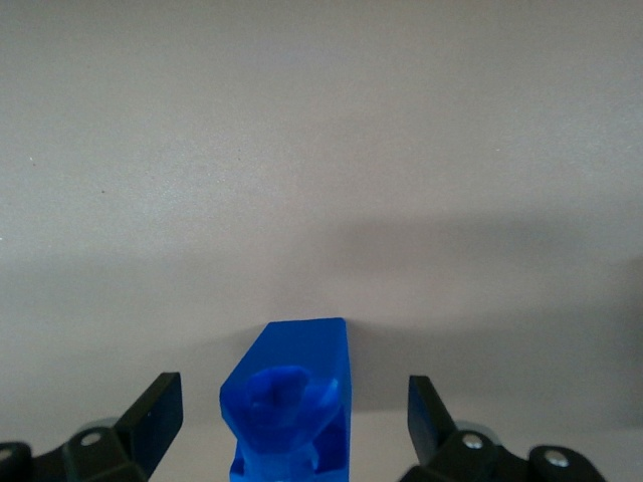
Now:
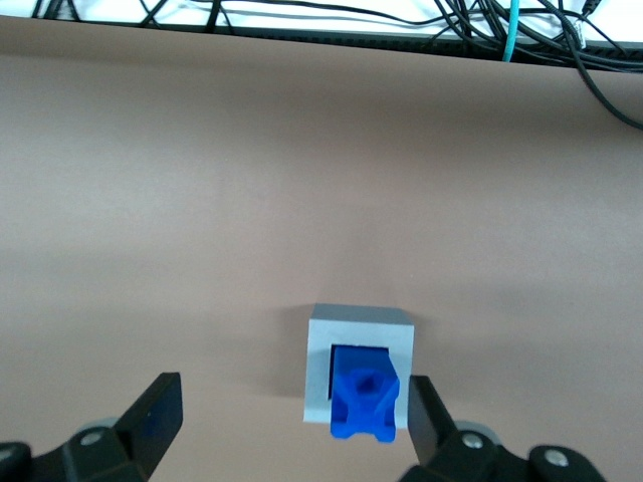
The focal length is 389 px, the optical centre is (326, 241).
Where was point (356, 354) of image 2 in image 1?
out of view
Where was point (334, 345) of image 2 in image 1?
out of view
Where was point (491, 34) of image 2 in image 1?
out of view
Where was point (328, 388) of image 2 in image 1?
out of view
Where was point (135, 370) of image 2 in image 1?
[379, 422]
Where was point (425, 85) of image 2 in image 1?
out of view
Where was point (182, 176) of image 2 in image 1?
[415, 33]
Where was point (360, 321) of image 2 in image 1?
out of view
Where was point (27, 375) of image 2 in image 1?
[186, 456]
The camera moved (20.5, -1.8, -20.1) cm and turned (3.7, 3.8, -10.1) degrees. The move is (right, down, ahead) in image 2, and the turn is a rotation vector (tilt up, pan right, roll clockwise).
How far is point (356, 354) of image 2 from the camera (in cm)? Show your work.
Match in image 1: out of view, so can't triangulate
Depth ≈ 31.4 cm
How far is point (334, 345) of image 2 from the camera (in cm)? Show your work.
Match in image 1: out of view, so can't triangulate
Depth ≈ 33.5 cm
